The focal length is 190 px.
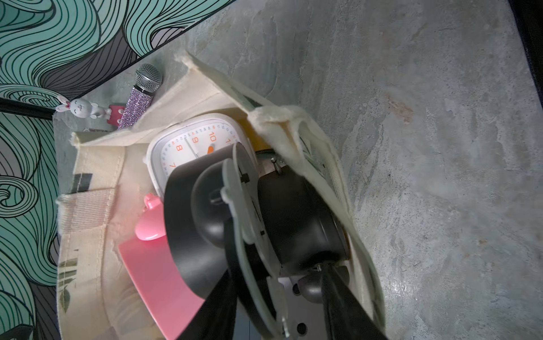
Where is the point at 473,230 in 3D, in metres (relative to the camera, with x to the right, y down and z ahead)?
(0.272, 0.081, 0.262)

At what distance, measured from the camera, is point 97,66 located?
53.1 centimetres

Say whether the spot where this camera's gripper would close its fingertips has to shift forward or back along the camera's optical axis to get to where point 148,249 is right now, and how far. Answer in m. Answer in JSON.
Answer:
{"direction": "forward", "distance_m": 0.058}

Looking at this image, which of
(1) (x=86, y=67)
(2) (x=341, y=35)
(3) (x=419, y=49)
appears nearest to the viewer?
(3) (x=419, y=49)

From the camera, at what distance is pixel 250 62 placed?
38.4cm

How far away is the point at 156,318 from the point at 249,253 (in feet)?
0.374

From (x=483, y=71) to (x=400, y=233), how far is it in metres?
0.240

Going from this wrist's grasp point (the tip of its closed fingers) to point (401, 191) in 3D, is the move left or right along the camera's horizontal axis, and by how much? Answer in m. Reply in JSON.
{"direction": "right", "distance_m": 0.190}

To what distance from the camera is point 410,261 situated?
285mm

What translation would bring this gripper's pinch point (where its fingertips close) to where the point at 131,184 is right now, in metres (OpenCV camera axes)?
(-0.145, -0.036, 0.095)

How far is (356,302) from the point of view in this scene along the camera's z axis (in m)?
0.071

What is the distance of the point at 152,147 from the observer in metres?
0.172

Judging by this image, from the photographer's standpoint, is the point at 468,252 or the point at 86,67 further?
the point at 86,67

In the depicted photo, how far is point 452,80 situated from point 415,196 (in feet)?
0.539

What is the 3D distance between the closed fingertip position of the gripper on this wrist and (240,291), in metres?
0.023

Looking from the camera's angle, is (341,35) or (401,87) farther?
(341,35)

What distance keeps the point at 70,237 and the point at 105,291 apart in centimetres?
6.1

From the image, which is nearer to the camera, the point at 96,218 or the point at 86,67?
the point at 96,218

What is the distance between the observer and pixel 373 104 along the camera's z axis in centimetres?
30.7

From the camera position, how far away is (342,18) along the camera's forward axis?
1.077 feet

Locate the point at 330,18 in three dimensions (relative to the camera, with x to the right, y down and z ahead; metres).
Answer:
(0.096, -0.245, 0.335)

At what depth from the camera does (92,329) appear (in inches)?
6.78

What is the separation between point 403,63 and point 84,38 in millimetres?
685

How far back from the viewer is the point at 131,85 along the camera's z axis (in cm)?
50.5

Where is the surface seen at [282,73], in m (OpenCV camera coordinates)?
(0.012, -0.166, 0.361)

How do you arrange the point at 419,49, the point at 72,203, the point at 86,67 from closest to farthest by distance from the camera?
the point at 72,203, the point at 419,49, the point at 86,67

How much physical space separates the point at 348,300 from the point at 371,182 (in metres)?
0.266
